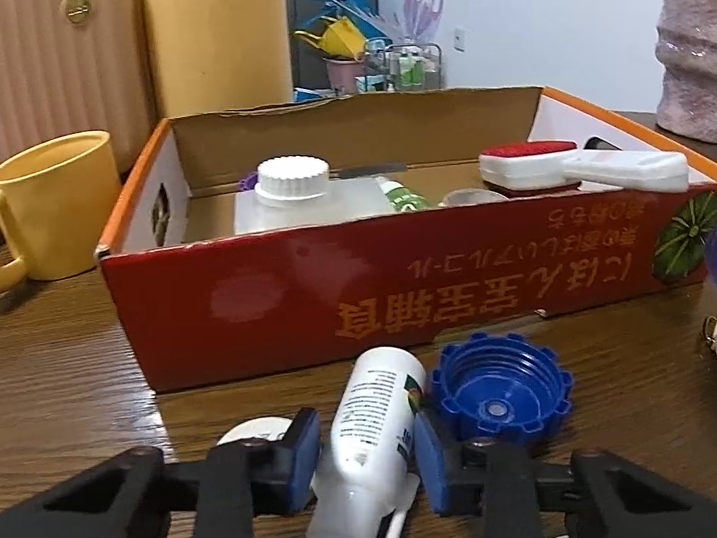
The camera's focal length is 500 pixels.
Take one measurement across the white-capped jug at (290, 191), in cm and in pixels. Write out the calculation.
Real size ≈ 8.1 cm
Edges: (234, 198), (378, 182)
Apparent size = √((378 − 234)² + (198 − 182)²) = 145 px
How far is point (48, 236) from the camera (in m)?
0.270
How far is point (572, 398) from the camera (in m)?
0.195
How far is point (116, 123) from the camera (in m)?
0.391
